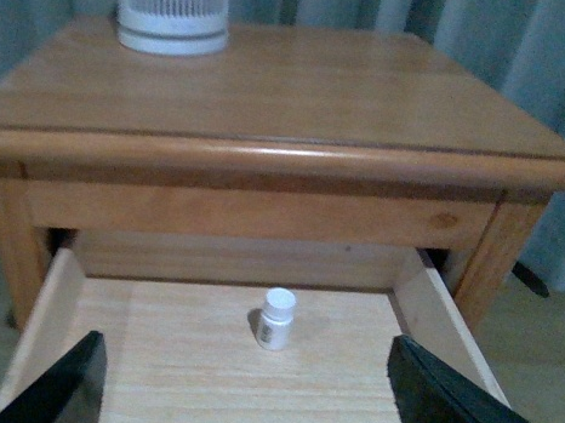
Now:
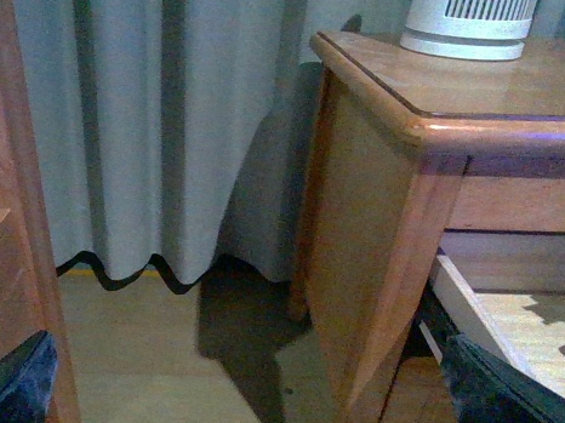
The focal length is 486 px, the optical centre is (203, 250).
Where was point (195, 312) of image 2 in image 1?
hidden
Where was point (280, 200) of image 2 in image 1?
hidden
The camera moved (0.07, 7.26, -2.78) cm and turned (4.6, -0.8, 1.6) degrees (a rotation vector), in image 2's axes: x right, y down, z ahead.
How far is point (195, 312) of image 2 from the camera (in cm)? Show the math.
Same point in image 1: hidden, so can't triangulate
Estimated depth ~ 93.0 cm
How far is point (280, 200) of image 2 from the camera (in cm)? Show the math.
Same point in image 1: hidden, so can't triangulate
Estimated depth ~ 84.4 cm
